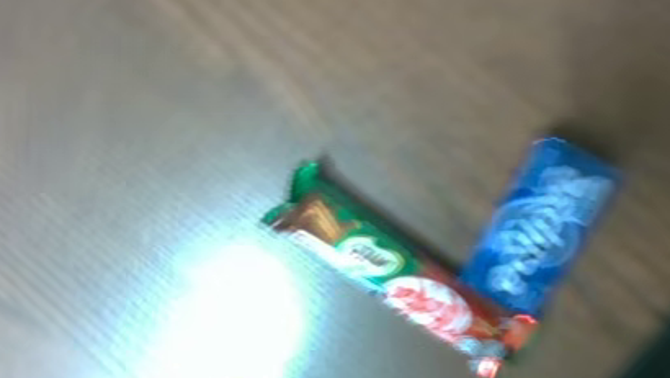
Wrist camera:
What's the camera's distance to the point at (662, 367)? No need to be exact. 22 cm
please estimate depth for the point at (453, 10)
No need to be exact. 25 cm
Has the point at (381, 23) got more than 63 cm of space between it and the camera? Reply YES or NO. NO
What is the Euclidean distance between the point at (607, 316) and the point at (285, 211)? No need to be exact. 17 cm
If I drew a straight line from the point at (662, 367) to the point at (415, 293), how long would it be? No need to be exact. 12 cm
